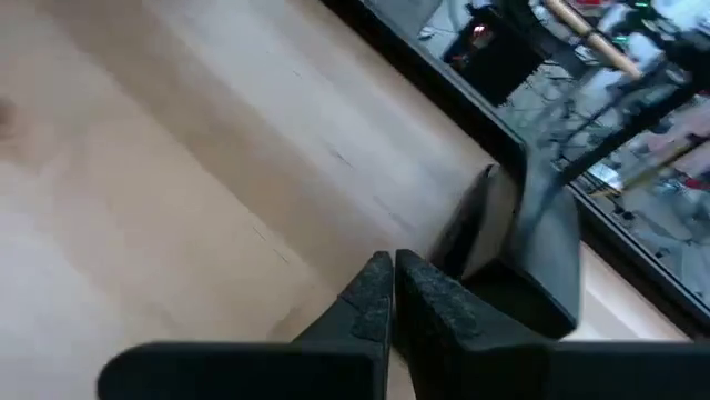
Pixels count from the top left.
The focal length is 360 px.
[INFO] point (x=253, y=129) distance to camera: 16 cm.
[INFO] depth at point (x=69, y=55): 13 cm.
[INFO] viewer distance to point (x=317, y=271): 13 cm.
